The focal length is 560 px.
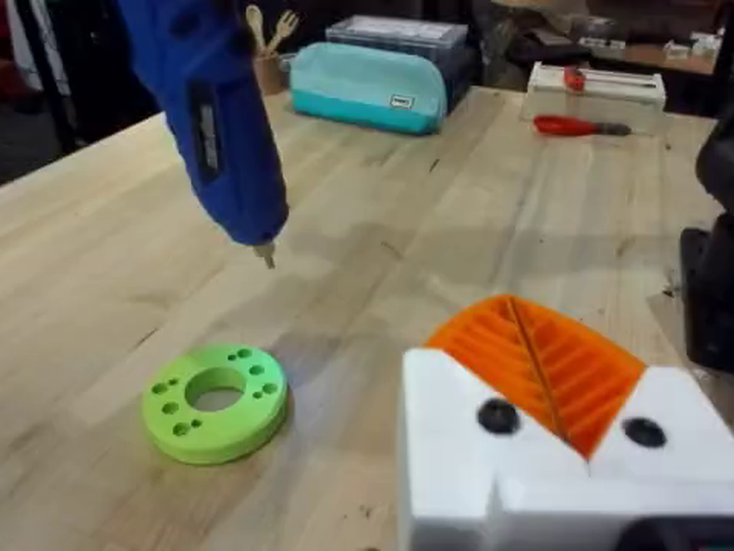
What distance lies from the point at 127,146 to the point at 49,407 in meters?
0.410

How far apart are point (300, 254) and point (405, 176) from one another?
0.188 metres

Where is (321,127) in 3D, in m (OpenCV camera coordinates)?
(-0.059, -0.193, 0.731)

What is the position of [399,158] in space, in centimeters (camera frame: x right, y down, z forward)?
(3.9, -13.9, 66.2)

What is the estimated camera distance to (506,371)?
130mm

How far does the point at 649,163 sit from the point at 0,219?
2.306 ft

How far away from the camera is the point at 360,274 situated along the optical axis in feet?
1.563

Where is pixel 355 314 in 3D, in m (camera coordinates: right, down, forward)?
(-0.009, 0.031, 0.436)

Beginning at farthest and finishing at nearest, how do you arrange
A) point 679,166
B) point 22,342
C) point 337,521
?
point 679,166 > point 22,342 > point 337,521

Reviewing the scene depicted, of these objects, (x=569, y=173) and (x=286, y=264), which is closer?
(x=286, y=264)

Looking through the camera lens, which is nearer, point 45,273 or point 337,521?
point 337,521

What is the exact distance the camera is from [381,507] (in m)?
0.305

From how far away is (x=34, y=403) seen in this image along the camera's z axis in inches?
14.24

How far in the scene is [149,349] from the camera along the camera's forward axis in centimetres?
40.3

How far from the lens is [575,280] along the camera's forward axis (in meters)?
0.473

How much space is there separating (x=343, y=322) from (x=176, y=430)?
0.146 metres

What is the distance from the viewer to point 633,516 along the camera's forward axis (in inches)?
3.15

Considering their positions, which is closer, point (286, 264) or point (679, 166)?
point (286, 264)

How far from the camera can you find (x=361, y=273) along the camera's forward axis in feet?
1.569

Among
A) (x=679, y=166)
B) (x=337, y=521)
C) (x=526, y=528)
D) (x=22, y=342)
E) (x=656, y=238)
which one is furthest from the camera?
(x=679, y=166)

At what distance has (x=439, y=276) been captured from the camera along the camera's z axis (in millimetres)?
475

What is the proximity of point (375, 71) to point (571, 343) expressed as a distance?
649 mm

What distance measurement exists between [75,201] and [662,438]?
0.595 metres
